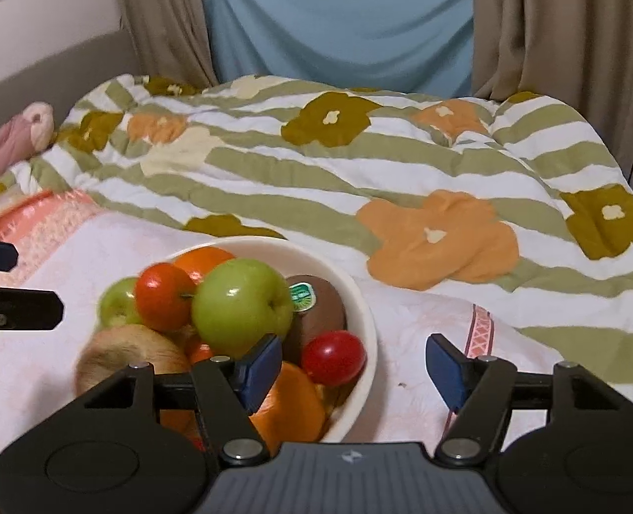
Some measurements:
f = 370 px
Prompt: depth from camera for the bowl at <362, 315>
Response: 21.7 centimetres

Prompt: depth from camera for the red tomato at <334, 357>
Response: 18.3 centimetres

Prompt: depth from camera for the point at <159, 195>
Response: 83.1 centimetres

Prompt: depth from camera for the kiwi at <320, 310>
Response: 21.6 centimetres

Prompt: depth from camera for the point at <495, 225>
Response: 56.3 centimetres

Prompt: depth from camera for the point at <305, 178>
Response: 75.5 centimetres

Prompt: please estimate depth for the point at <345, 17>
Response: 121.4 centimetres

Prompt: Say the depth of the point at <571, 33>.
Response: 72.1 centimetres

